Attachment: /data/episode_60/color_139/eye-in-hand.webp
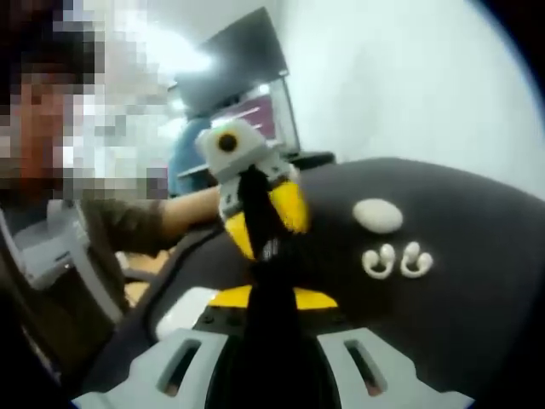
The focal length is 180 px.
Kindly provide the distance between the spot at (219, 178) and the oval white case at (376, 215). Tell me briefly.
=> Around 19.0 centimetres.
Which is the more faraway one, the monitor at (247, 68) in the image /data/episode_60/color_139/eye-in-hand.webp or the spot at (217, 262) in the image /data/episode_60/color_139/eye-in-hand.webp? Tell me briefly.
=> the monitor at (247, 68) in the image /data/episode_60/color_139/eye-in-hand.webp
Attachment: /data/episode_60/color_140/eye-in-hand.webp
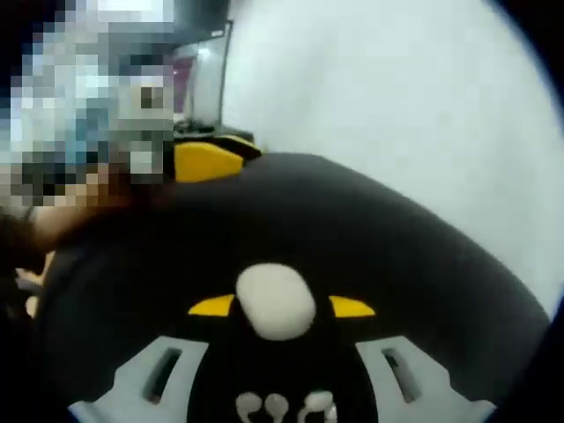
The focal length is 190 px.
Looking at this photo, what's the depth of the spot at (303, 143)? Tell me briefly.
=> Somewhere near 74.8 centimetres.
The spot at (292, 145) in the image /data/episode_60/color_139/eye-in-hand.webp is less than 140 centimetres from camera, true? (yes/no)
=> No
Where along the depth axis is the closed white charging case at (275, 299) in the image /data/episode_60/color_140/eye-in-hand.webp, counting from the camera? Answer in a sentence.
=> The depth is 10.5 centimetres.
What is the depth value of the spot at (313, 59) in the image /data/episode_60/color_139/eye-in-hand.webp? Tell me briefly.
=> Close to 94.5 centimetres.
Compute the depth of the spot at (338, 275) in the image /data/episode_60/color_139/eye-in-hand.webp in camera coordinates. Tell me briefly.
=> Maybe 13.1 centimetres.
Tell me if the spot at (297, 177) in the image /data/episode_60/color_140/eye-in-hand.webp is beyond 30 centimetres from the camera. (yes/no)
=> Yes
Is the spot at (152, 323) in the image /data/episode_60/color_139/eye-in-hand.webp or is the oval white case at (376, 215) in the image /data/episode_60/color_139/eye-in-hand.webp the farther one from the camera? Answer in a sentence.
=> The oval white case at (376, 215) in the image /data/episode_60/color_139/eye-in-hand.webp sits farther back.
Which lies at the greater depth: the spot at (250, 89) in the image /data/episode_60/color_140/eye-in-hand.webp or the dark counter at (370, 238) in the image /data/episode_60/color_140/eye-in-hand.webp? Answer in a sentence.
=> The spot at (250, 89) in the image /data/episode_60/color_140/eye-in-hand.webp is further.
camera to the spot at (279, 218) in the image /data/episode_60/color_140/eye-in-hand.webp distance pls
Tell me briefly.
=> Depth: 24.2 centimetres.
